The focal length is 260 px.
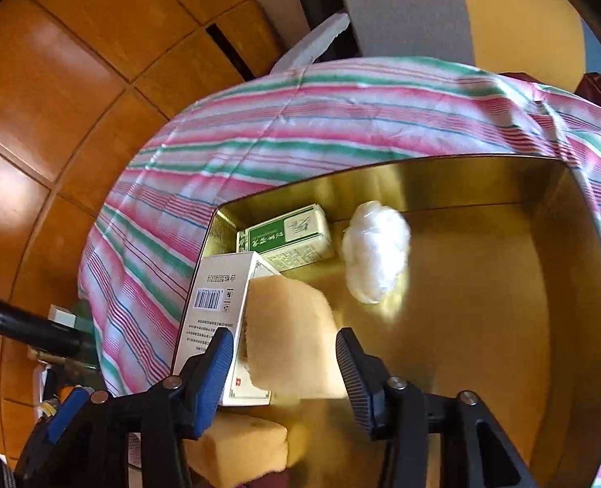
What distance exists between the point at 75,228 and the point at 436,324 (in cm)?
83.3

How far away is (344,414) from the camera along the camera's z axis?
13.7 cm

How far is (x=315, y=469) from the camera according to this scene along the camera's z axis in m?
0.122

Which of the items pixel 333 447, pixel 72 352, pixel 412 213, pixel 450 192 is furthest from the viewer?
pixel 72 352

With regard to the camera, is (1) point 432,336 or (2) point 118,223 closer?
(1) point 432,336

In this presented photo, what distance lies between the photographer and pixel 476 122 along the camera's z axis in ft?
0.626

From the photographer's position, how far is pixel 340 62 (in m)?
0.304

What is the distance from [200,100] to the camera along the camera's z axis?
519 mm

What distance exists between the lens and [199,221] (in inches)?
11.56

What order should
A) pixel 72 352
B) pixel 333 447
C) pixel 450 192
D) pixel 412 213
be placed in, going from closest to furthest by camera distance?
pixel 333 447, pixel 450 192, pixel 412 213, pixel 72 352

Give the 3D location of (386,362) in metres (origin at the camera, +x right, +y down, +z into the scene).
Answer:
(0.056, 0.073, 0.143)

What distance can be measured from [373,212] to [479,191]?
82mm

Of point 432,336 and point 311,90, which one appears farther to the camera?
point 311,90

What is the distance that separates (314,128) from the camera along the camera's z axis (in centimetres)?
28.0

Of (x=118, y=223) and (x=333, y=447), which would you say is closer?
(x=333, y=447)

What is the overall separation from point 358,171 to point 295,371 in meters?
0.125

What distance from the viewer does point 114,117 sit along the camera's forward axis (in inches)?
21.80

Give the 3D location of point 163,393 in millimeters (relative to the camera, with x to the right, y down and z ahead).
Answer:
(-43, 47, 62)

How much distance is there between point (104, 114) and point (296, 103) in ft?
2.081

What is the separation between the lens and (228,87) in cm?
86.8

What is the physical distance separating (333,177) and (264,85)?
0.332 m

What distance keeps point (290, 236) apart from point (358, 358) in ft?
0.359

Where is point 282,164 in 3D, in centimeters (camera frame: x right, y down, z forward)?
(-1.9, -8.8, 27.3)
